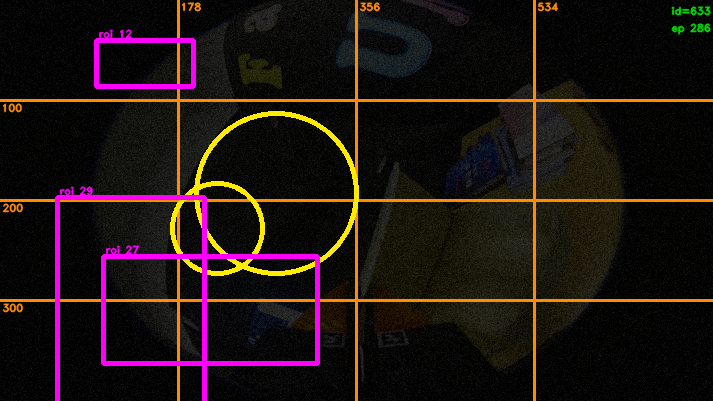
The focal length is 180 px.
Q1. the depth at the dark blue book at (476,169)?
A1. Approximately 44.3 centimetres

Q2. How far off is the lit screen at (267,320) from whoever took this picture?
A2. Approximately 64.7 centimetres

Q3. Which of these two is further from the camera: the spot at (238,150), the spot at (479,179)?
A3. The spot at (238,150)

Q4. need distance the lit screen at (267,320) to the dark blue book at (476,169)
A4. Approximately 112.5 centimetres

